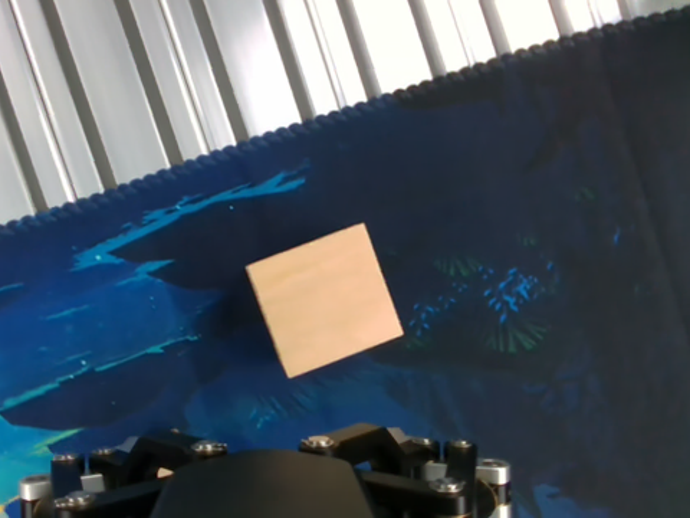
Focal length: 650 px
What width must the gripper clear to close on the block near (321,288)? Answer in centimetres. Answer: roughly 6.1 centimetres
